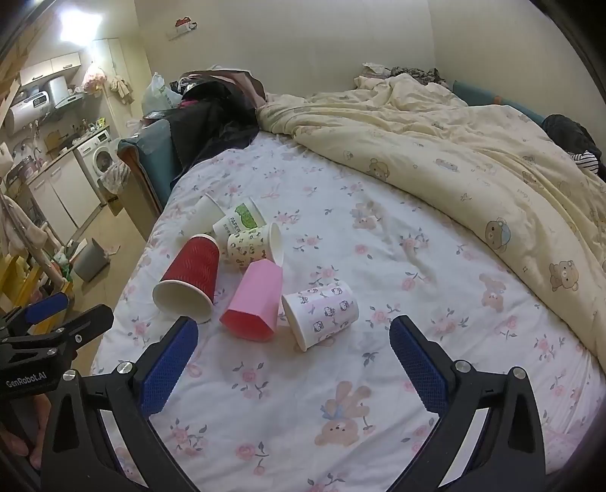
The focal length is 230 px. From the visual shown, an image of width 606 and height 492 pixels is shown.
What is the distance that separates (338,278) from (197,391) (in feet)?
0.81

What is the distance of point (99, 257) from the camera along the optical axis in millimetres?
1154

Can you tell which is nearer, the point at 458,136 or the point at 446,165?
the point at 446,165

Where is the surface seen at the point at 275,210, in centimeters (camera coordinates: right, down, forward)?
(-3.6, -8.6, 47.9)

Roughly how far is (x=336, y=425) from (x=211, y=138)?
105.4 centimetres

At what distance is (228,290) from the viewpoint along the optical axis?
344 millimetres

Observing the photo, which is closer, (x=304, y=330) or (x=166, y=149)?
(x=304, y=330)

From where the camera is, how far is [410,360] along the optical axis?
85mm

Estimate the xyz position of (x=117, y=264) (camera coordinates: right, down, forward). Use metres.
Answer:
(-1.139, 0.081, 1.198)

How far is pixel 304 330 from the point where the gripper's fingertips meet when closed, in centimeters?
10.5

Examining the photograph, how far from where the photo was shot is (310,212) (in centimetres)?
46.2

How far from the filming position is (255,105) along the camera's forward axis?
1.06m

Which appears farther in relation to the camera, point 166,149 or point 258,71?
point 258,71

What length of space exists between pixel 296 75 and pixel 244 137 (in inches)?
33.03

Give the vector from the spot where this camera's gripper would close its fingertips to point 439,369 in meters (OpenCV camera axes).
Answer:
(0.052, 0.006, -0.065)

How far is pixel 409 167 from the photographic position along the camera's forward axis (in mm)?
408

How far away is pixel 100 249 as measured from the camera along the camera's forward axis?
119.3 cm

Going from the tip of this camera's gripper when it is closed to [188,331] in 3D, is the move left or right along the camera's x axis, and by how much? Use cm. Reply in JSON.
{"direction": "left", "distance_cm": 5.3}

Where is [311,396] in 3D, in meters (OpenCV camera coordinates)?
(0.020, 0.159, 0.221)

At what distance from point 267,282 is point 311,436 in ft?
0.63

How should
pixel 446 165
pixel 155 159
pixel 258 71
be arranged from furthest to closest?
pixel 258 71, pixel 155 159, pixel 446 165

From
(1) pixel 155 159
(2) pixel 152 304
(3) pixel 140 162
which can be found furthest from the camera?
(1) pixel 155 159

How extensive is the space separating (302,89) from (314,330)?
1604mm

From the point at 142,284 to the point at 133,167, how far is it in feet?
1.12

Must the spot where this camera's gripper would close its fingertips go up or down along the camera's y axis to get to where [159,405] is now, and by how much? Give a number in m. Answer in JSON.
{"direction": "down", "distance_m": 0.023}

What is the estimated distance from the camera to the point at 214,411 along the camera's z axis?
21.4cm

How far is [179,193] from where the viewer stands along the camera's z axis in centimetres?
55.7
